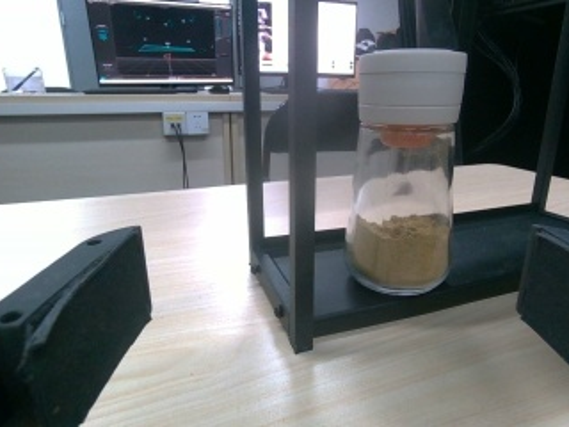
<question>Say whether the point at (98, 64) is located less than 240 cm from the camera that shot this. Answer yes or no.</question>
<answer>yes</answer>
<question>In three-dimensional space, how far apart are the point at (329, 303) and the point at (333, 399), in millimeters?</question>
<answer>75 mm</answer>
